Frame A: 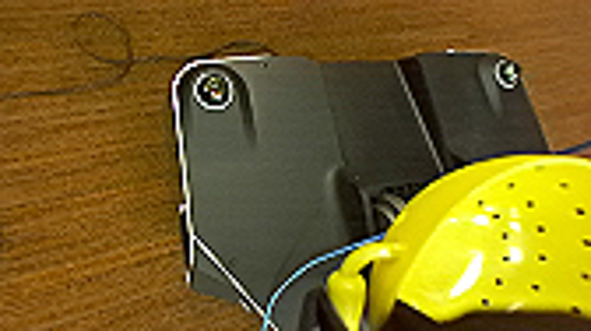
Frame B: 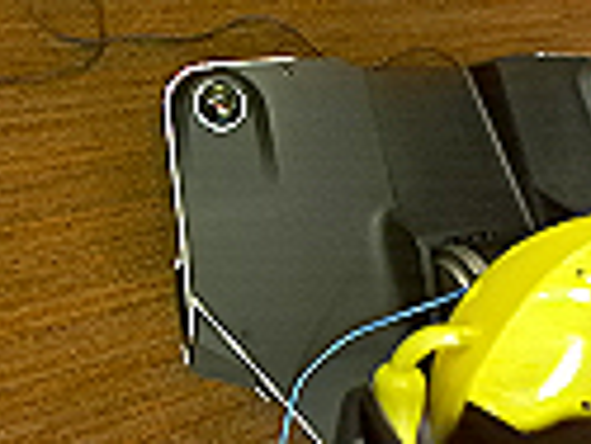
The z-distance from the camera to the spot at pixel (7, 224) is 673 millimetres.
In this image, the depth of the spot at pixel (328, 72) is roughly 483 millimetres.
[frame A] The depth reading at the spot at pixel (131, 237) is 655 millimetres.
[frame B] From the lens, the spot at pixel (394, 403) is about 109 millimetres away.
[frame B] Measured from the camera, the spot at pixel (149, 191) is 711 millimetres away.
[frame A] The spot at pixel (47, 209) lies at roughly 626 millimetres from the camera.
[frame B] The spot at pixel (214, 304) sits 396 millimetres from the camera.
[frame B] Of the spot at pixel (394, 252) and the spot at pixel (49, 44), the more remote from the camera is the spot at pixel (49, 44).
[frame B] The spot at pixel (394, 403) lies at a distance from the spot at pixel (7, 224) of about 724 millimetres.
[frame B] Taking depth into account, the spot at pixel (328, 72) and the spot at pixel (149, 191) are 374 millimetres apart.
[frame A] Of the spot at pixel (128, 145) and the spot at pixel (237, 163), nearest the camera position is the spot at pixel (237, 163).
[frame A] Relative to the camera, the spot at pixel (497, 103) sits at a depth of 586 millimetres.
